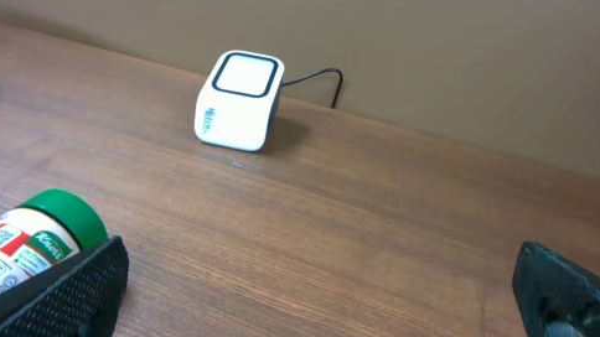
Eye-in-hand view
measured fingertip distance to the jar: 9.4 inches.
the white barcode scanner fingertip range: 16.4 inches.
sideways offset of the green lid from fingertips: Left 7.2 inches.
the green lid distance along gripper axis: 5.9 inches.
